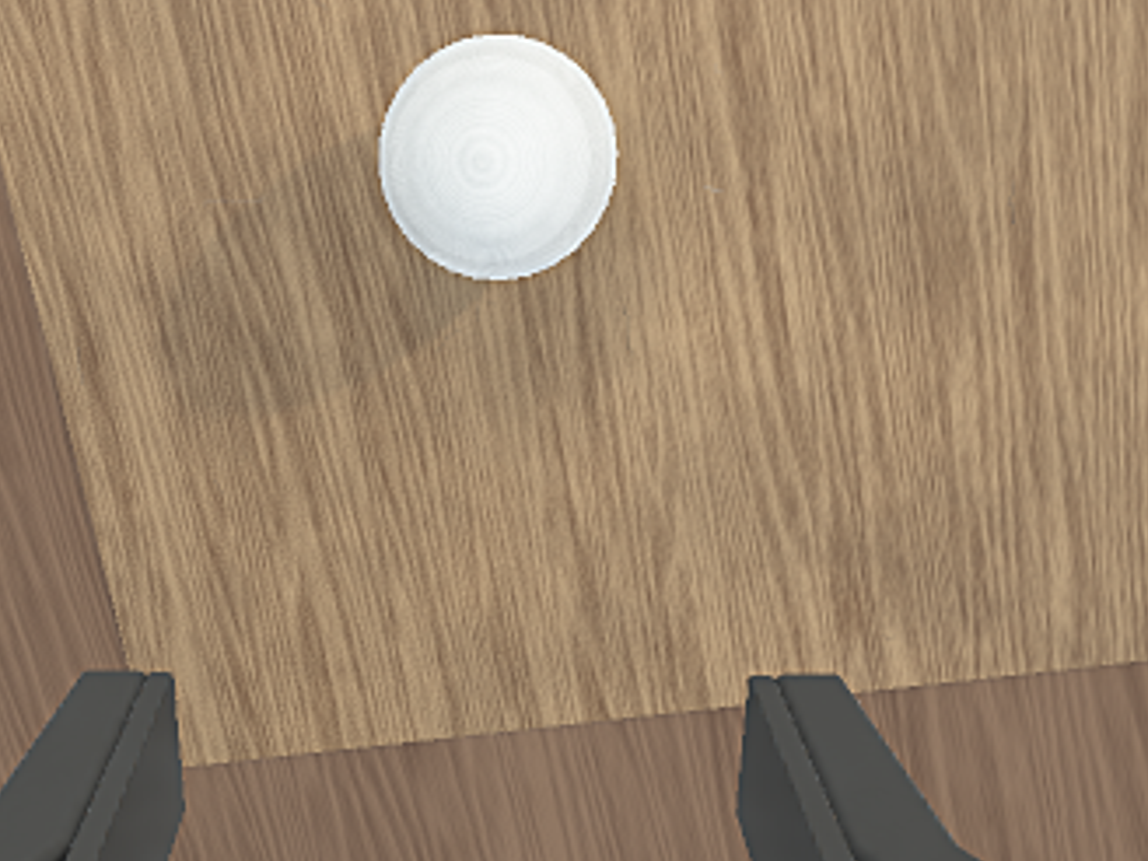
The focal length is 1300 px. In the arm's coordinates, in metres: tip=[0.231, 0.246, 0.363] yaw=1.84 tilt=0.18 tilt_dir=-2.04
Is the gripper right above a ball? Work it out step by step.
Ball: pixel (498, 155)
Where the gripper would land: (595, 301)
Offset right in the image ≈ -0.024 m
Offset up in the image ≈ 0.045 m
Image right, in the arm's axes = (cos(yaw), sin(yaw)) = (cos(1.84), sin(1.84)) = (-0.266, 0.964)
Image up, in the arm's axes = (-sin(yaw), cos(yaw)) = (-0.964, -0.266)
Move = offset right · image right + offset up · image up = -0.024 · (-0.266, 0.964) + 0.045 · (-0.964, -0.266) = (-0.037, -0.035) m
Target = tip + move = (0.231, 0.246) + (-0.037, -0.035) = (0.194, 0.211) m
Length of the move = √((-0.037)² + (-0.035)²) = 0.051 m
Lined up (within 0.02 m)? 0.051 ≥ 0.02, so no
